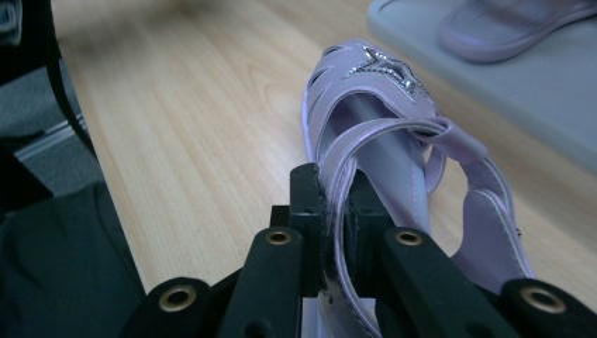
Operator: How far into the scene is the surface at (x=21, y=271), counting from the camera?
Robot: 22.9 centimetres.
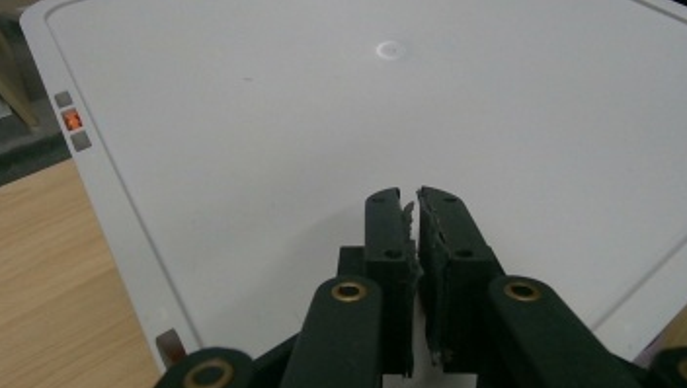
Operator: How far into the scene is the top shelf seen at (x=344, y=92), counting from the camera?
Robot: 15.6 centimetres.
